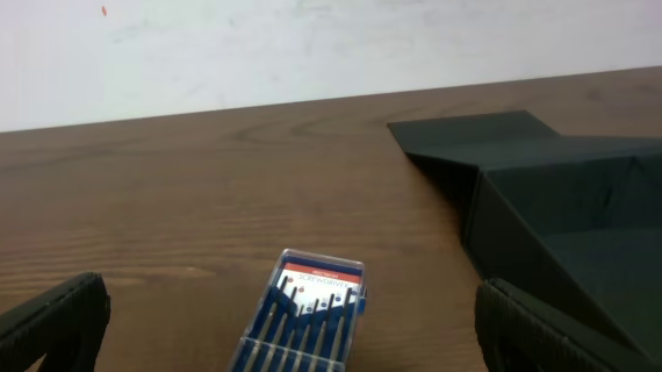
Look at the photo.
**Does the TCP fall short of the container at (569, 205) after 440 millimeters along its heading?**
no

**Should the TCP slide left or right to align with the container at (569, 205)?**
right

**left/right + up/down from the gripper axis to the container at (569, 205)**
228 millimeters to the right and 94 millimeters down

